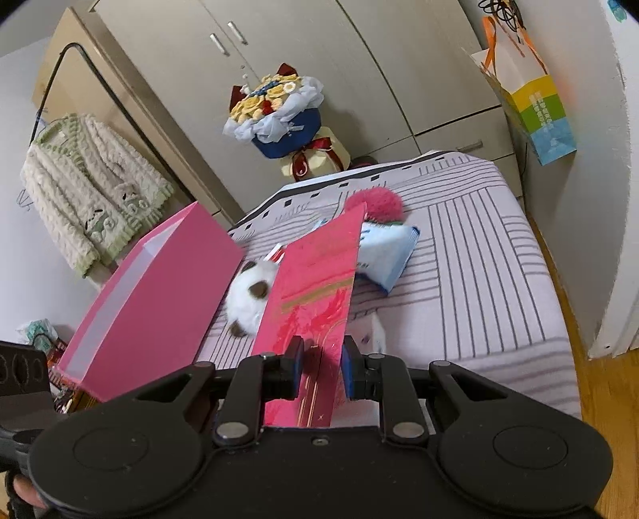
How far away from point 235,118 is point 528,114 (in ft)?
2.276

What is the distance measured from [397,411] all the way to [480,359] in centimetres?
13.9

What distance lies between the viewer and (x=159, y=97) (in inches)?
32.94

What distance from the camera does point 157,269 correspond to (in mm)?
310

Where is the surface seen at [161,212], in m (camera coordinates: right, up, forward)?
(-0.697, 0.285, 1.158)

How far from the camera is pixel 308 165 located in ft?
2.573

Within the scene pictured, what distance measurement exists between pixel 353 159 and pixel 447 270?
2.566ft

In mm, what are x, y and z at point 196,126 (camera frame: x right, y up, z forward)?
(-453, 553, 921)

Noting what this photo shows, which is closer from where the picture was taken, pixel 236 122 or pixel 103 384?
pixel 103 384

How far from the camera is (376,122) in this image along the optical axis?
34.28 inches

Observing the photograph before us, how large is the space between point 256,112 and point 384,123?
1.456ft

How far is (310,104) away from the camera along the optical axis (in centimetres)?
65.7

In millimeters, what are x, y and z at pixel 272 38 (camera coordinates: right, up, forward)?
(-149, 747, 699)

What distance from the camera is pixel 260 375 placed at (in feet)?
0.272

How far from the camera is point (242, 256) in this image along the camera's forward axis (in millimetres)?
443

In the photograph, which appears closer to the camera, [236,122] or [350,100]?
[236,122]

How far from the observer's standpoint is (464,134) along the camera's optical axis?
84.5cm

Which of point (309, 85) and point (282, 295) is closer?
point (282, 295)

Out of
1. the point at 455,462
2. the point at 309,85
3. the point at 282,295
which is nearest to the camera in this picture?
the point at 455,462

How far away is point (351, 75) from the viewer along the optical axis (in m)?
0.771

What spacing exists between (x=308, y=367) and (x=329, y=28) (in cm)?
95.7

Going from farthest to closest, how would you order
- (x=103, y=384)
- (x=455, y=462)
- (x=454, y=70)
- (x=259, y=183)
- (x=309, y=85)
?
1. (x=259, y=183)
2. (x=454, y=70)
3. (x=309, y=85)
4. (x=103, y=384)
5. (x=455, y=462)

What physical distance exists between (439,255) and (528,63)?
0.508 m
